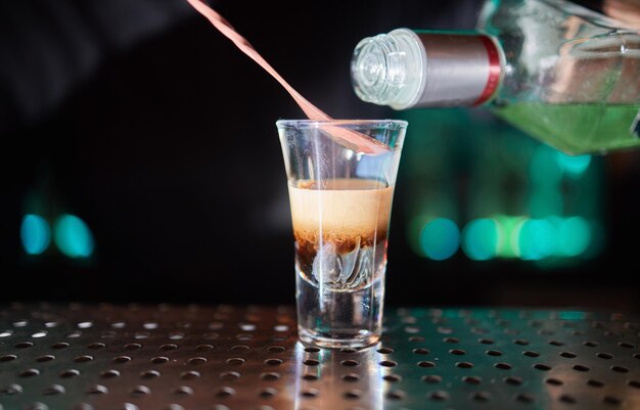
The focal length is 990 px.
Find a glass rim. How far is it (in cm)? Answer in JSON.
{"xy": [344, 123], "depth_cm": 35.1}
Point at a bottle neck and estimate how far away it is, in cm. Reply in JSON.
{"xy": [426, 69], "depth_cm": 36.1}
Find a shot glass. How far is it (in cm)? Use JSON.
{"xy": [339, 226], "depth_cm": 36.0}
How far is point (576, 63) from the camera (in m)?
0.398
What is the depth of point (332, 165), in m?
0.360
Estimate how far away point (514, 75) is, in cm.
40.2
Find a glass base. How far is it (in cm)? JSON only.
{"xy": [337, 340], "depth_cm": 36.8}
